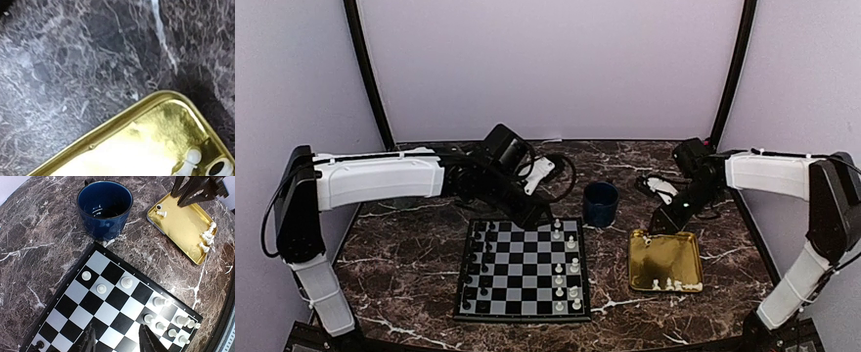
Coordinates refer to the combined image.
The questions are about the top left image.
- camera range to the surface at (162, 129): 14.8 cm.
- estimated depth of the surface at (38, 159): 17.4 cm.
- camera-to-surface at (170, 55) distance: 15.0 cm.
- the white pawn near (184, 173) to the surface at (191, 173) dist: 0.4 cm.
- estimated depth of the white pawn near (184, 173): 13.8 cm.
